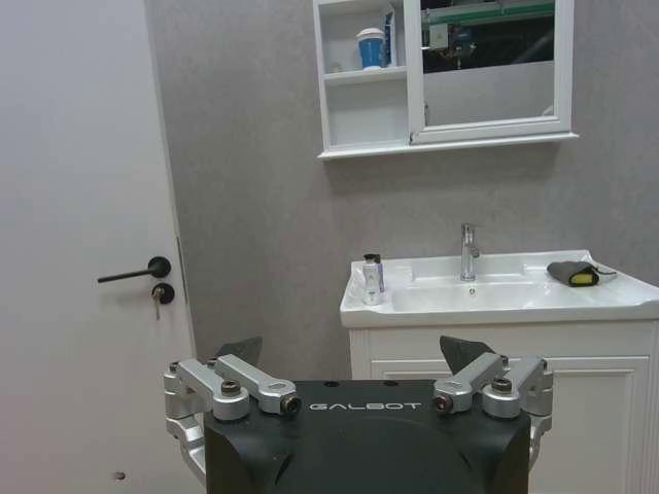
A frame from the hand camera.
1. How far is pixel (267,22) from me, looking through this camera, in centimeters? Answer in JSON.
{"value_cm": 128.5}
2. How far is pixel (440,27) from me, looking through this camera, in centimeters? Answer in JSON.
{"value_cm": 116.7}
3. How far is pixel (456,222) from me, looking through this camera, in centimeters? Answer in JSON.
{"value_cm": 134.2}
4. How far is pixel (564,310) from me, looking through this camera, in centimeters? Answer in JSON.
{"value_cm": 91.9}
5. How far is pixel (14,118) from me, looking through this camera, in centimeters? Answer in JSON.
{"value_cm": 85.9}
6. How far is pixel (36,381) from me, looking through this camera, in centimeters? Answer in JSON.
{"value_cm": 95.8}
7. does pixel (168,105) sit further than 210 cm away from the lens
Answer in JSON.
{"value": false}
